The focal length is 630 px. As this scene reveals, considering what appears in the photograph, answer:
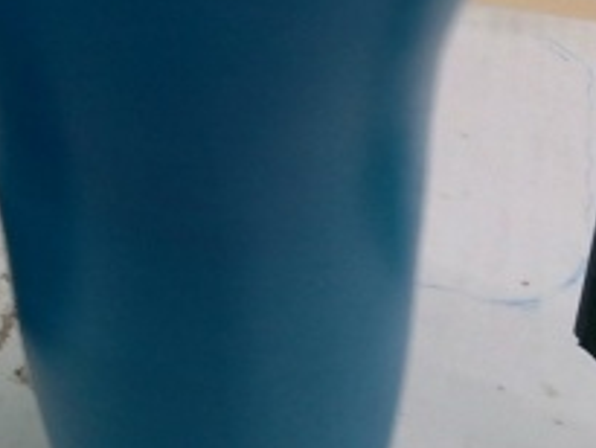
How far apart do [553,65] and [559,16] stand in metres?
0.081

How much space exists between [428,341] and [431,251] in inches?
1.37

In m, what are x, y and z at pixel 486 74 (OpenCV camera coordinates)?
(0.082, -0.066, 0.287)

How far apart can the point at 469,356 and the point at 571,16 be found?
255mm

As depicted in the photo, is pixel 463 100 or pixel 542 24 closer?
pixel 463 100

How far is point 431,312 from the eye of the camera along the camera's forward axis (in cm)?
19.0

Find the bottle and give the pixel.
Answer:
[210, 193]

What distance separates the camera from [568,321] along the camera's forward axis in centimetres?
19.1

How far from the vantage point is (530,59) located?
0.980 feet

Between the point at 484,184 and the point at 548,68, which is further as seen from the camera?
the point at 548,68

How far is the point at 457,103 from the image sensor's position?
0.885ft

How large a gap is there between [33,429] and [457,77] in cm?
22.1

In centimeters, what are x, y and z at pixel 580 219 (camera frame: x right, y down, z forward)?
(9.2, -0.2, 22.2)

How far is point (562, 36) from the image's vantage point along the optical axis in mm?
317

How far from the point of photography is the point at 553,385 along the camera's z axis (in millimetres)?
176

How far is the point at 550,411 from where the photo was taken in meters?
0.170

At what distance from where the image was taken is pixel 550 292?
19.8cm

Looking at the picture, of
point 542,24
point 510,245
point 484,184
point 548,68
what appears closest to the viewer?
point 510,245
